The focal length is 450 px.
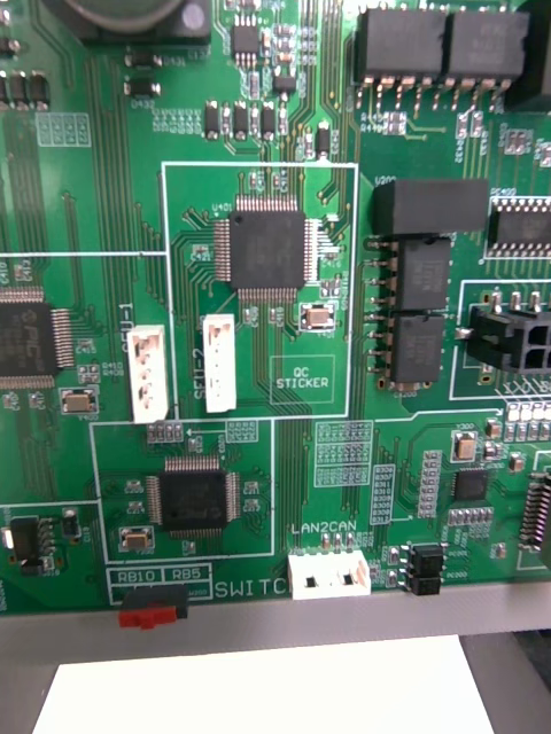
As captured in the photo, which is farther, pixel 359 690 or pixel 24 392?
pixel 359 690

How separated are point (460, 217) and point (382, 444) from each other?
34 millimetres

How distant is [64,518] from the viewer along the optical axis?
67 millimetres

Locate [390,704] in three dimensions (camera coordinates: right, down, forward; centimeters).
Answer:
(7.1, 19.6, 26.0)

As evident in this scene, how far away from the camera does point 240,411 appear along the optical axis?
6.6 centimetres

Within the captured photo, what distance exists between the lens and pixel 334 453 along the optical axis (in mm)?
69

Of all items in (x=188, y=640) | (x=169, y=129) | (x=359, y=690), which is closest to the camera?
(x=169, y=129)

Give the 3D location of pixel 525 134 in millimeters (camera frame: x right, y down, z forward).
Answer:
(34, -31, 59)

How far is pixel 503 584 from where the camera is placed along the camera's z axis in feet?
0.257

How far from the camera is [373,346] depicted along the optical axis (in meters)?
0.065

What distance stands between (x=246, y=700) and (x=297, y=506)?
25.1cm

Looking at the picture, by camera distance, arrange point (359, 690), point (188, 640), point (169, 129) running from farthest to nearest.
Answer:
point (359, 690)
point (188, 640)
point (169, 129)

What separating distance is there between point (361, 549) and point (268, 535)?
0.016 m

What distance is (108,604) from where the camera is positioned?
73mm

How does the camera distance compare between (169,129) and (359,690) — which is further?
(359,690)

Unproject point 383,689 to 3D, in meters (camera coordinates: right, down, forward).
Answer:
(0.066, 0.186, 0.257)

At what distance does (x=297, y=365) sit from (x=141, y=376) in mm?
22

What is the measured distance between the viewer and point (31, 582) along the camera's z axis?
7.0 centimetres

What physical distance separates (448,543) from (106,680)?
0.832ft

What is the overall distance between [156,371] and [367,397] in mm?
31

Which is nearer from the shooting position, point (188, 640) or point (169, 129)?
point (169, 129)

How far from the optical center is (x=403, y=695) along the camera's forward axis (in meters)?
0.259

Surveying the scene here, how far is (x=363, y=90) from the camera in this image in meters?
0.056
